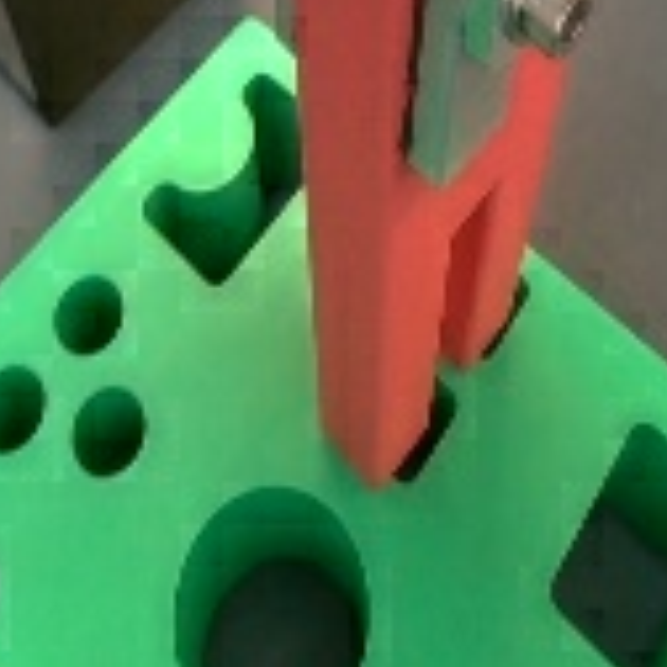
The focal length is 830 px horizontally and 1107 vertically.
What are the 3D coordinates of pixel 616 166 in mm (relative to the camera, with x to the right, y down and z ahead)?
(119, -53, 344)

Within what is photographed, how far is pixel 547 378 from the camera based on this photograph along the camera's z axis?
25.4 cm

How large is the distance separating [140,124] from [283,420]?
0.502 feet

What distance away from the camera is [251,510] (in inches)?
9.90

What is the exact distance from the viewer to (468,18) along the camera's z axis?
0.380 feet

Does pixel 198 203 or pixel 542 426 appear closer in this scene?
pixel 542 426

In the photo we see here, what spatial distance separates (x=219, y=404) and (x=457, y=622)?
0.08 metres

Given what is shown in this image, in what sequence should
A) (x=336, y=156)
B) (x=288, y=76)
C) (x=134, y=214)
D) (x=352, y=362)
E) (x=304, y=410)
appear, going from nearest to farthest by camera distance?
(x=336, y=156)
(x=352, y=362)
(x=304, y=410)
(x=134, y=214)
(x=288, y=76)

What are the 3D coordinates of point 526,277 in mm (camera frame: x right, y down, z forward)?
(62, -14, 266)

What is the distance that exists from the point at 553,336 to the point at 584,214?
0.297 ft

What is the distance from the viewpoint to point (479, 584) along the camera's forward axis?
232 millimetres

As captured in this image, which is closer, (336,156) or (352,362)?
(336,156)

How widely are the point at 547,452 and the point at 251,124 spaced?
5.16 inches

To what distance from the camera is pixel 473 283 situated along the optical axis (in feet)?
0.71

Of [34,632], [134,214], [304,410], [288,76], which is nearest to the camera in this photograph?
[34,632]

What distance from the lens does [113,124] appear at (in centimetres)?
35.6

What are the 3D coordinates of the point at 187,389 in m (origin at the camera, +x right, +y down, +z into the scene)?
(-0.044, 0.012, 0.255)

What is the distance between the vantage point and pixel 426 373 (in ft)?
0.69

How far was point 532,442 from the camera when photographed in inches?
9.72

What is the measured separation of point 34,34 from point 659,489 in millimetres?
260

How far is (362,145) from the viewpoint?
5.62 inches

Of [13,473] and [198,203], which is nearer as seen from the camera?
[13,473]
